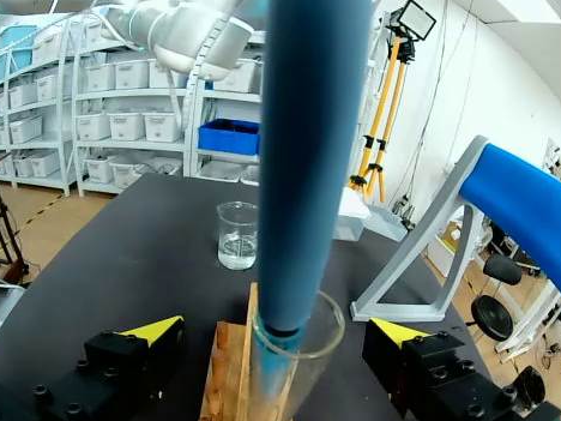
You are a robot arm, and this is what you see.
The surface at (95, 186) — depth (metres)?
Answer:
~1.843 m.
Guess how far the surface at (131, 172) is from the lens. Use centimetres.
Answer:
~175.0 cm.
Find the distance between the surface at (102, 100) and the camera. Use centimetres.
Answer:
~187.6 cm.
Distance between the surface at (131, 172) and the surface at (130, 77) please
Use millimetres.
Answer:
~769 mm.
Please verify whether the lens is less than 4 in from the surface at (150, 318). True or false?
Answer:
False.
